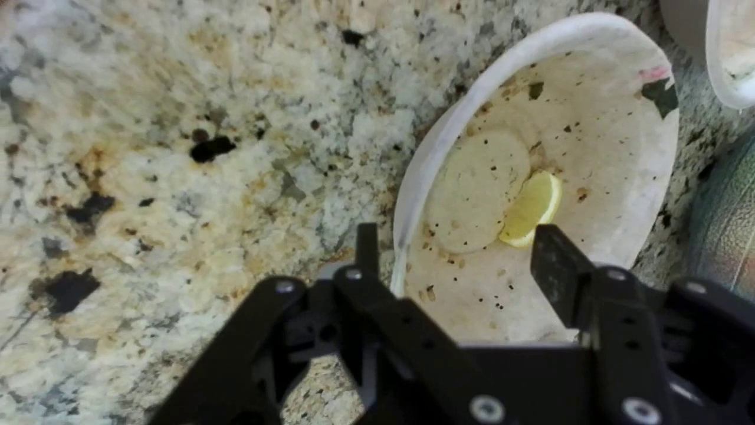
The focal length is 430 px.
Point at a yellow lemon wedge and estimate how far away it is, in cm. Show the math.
Position in the image: (534, 206)
Endpoints: (510, 245), (554, 175)
Span in the image = sqrt((554 - 510)**2 + (245 - 175)**2) = 83 px
True span ~ 5.3 cm
Distance = focal length * true span / span in the image = 430 * 5.3 / 83 = 27.5 cm
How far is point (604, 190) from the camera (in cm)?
26.8
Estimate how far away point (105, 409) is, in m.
0.20
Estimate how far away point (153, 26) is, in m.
0.15
